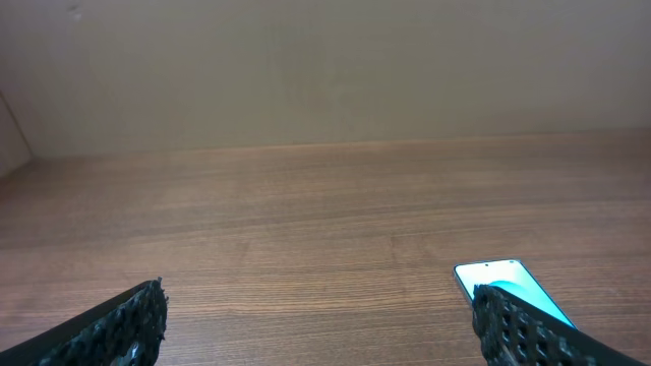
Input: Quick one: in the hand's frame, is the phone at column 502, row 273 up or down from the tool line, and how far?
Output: Down by 5.7 inches
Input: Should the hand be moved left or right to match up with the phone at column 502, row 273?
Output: Right
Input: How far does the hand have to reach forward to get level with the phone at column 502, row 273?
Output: Around 6.9 inches
